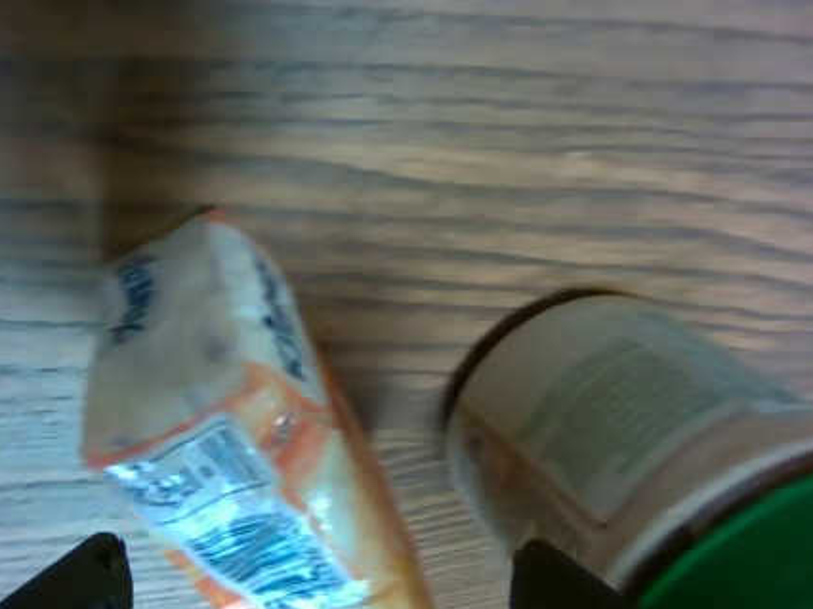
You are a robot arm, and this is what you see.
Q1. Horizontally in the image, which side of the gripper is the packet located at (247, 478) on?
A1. left

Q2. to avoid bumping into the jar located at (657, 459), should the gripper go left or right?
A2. left

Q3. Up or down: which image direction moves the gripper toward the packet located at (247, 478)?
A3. up

